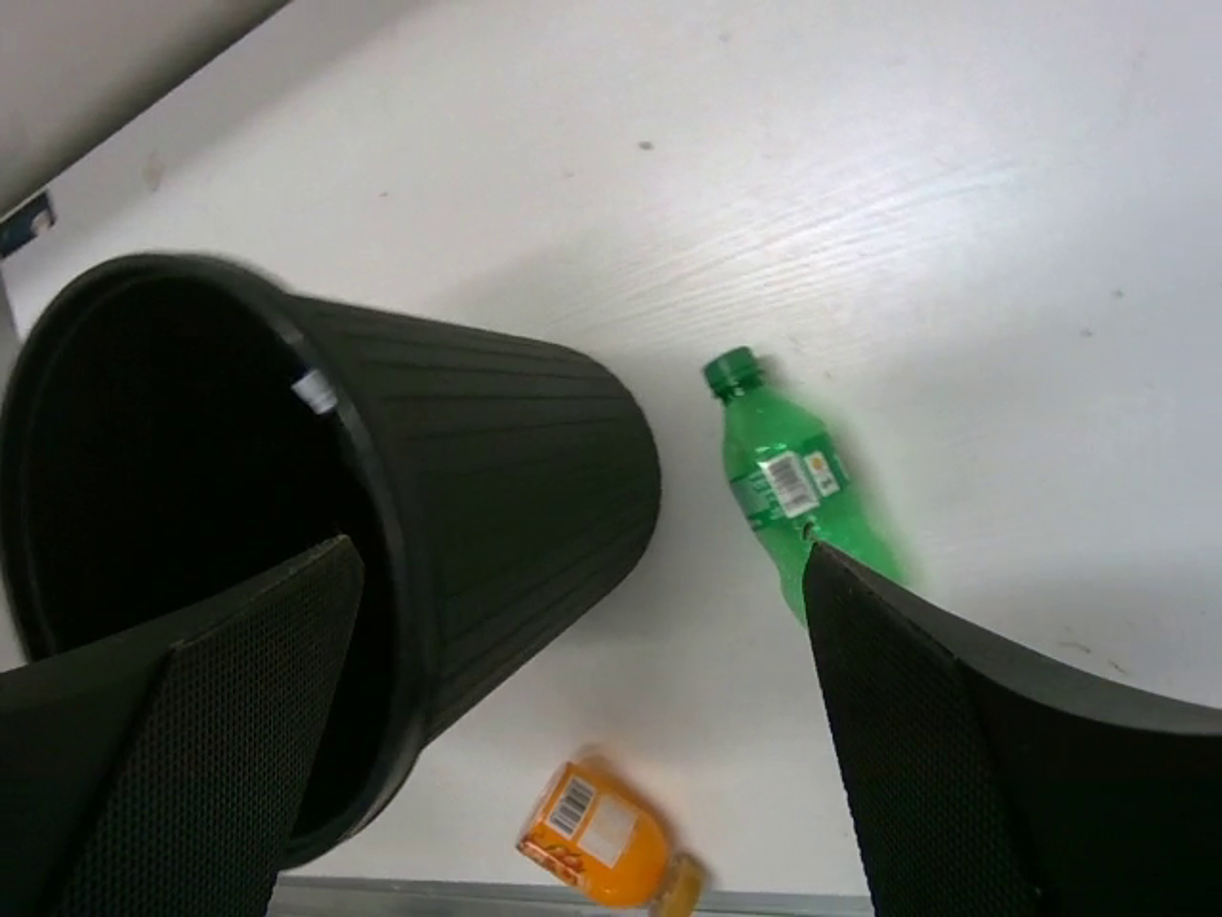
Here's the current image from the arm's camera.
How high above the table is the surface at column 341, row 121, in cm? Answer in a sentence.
Relative to the table, the height of the surface at column 341, row 121 is 0.0 cm.

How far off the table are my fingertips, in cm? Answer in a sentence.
To bring its tips level with the table, the hand must descend 31.2 cm.

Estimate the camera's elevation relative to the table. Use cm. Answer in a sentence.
The camera is 44.1 cm above the table.

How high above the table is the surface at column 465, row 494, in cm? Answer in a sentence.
Relative to the table, the height of the surface at column 465, row 494 is 23.1 cm.

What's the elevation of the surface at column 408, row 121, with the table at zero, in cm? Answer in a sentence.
Relative to the table, the height of the surface at column 408, row 121 is 0.0 cm.

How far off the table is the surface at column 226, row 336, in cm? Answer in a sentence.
Relative to the table, the height of the surface at column 226, row 336 is 19.8 cm.

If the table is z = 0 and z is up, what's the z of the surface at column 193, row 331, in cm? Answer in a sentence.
Measured up from the table, the surface at column 193, row 331 is at 21.4 cm.

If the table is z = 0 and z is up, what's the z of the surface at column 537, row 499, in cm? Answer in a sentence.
Relative to the table, the height of the surface at column 537, row 499 is 17.8 cm.

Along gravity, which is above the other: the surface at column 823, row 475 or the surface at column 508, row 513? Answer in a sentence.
The one that's higher is the surface at column 508, row 513.

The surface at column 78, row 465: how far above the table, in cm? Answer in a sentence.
Measured up from the table, the surface at column 78, row 465 is at 24.1 cm.

